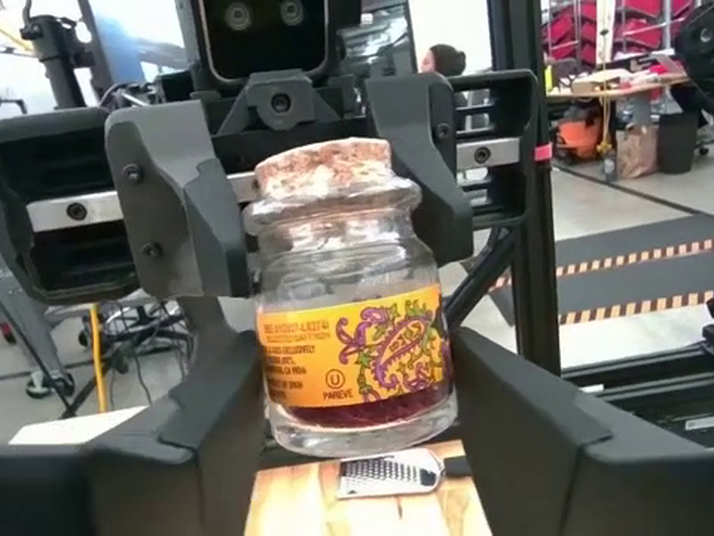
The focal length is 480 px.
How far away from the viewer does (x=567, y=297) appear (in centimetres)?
247.5

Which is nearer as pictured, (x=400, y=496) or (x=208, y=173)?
(x=208, y=173)

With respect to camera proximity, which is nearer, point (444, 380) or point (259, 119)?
point (444, 380)

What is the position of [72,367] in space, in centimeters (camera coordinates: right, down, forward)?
(-167.9, 58.3, 267.9)

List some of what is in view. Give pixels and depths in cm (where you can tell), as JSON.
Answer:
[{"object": "cork-topped glass jar", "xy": [348, 329]}, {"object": "grater", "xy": [387, 475], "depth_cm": 52.9}]

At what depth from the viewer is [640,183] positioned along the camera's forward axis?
4.12 metres

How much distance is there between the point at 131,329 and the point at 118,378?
303mm

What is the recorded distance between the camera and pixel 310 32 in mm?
172

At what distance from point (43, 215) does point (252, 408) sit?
0.352 feet

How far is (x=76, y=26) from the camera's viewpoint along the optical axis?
83.3cm

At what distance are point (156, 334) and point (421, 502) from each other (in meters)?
2.55

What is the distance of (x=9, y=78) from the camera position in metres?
4.07

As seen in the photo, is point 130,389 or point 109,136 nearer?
point 109,136

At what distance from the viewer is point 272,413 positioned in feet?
0.32

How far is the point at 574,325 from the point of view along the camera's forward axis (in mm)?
2220

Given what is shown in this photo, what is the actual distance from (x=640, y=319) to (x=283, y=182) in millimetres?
2422

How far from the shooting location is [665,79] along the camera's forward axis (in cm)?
411.1

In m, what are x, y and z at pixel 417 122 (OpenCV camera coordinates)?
(0.018, -0.043, 0.146)
